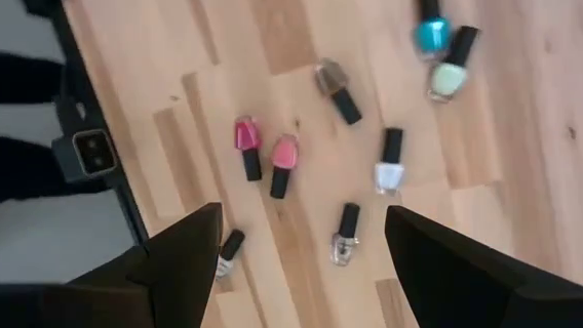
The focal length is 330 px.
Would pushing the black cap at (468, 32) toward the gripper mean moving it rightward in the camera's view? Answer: no
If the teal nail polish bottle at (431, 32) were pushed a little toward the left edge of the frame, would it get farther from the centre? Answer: no
